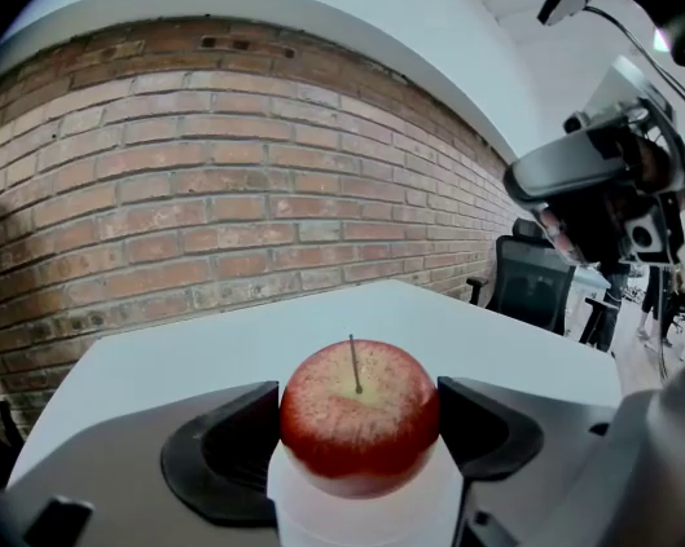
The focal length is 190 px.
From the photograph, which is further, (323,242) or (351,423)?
(323,242)

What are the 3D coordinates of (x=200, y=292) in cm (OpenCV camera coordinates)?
(-29.4, 3.4, 36.0)

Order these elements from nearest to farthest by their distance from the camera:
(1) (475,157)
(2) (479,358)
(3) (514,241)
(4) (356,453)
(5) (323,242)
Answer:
1. (4) (356,453)
2. (2) (479,358)
3. (5) (323,242)
4. (1) (475,157)
5. (3) (514,241)

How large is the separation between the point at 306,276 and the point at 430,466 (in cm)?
43.2

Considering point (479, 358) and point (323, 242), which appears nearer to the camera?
point (479, 358)

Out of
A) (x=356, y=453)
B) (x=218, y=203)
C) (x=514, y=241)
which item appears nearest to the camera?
(x=356, y=453)

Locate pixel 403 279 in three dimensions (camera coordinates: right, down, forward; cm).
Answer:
(21.3, 2.1, 66.2)

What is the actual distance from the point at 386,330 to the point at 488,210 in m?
1.145

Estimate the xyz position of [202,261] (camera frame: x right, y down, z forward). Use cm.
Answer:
(-28.1, -2.8, 35.6)

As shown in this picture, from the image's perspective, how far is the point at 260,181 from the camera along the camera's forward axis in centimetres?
38.8

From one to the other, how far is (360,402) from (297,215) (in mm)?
429

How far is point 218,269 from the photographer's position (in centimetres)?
37.4

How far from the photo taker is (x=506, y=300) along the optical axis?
35.26 inches

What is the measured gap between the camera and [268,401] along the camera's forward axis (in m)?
0.081

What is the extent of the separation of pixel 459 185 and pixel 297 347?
91.8cm

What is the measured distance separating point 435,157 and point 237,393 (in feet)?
2.828

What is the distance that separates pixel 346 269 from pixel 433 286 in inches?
17.62

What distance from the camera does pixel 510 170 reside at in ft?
0.287

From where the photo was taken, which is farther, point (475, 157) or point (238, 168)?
point (475, 157)

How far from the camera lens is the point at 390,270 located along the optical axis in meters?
0.620

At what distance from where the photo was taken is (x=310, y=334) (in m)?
0.315

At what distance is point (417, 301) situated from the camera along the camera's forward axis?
1.415 ft

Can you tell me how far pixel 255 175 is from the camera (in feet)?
1.247
